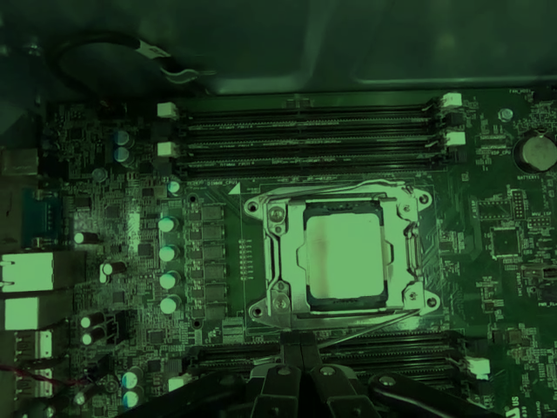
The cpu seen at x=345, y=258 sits 0.179 meters from the camera.
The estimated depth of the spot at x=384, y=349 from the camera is 0.180 meters.
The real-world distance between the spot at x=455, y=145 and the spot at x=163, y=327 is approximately 0.179 meters.
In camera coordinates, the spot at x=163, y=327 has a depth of 0.181 meters.
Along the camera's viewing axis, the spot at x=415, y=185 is 0.191 meters out.
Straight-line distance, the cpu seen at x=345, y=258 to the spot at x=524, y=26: 0.127 meters.
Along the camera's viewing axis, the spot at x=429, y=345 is 0.181 meters out.
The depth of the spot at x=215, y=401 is 0.097 meters.
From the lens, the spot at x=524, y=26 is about 0.143 meters away.
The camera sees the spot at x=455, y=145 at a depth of 0.177 meters.
